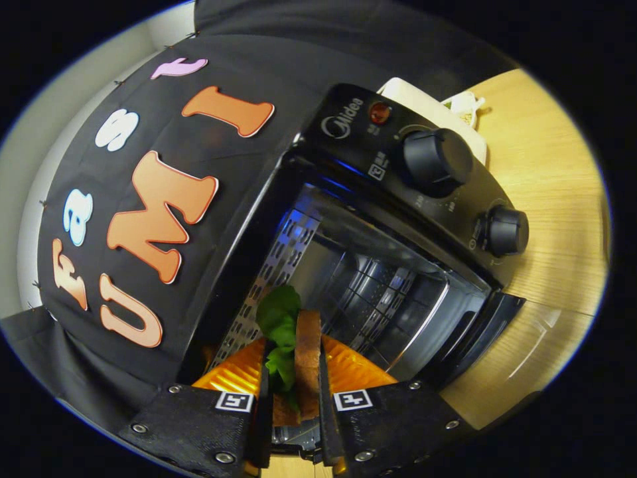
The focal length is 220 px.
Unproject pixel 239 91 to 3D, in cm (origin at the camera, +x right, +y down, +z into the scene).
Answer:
(-20.9, -49.8, 46.0)

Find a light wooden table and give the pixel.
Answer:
(551, 179)

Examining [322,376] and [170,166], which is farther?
[170,166]

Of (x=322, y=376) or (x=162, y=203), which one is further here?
(x=162, y=203)

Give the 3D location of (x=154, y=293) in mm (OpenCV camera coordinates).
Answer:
(-446, 169, 457)

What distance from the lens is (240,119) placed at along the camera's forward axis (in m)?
0.469

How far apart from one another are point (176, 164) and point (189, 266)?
309mm

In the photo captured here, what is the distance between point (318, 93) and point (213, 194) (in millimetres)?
451

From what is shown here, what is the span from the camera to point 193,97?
1.424ft

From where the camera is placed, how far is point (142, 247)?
440 millimetres

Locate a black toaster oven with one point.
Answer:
[391, 219]

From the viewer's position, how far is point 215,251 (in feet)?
1.581

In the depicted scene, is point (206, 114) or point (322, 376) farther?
point (206, 114)

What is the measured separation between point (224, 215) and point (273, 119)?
1.051 ft

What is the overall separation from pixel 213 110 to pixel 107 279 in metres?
0.667

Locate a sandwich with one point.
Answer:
(304, 355)

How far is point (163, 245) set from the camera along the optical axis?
453 mm

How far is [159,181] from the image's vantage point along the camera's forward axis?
0.438 m

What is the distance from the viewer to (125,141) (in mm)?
400

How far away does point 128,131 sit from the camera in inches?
15.63

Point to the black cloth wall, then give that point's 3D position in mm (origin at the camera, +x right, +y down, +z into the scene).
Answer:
[146,219], at (-446, -66, 437)
